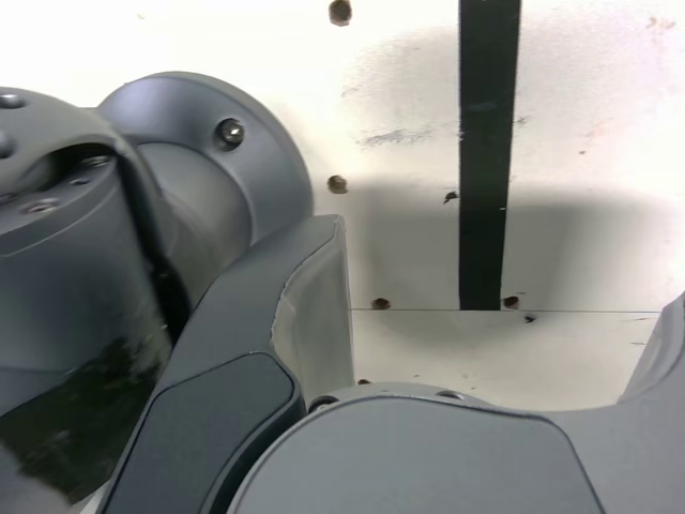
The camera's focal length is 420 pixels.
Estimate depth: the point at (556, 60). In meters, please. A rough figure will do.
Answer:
Estimated at 0.14 m.
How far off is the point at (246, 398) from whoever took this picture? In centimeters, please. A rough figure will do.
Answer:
7 cm from the camera.
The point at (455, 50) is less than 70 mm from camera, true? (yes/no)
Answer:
no
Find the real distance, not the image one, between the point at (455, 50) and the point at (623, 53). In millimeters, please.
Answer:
Approximately 56 mm.
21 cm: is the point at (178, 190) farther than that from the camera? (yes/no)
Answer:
no
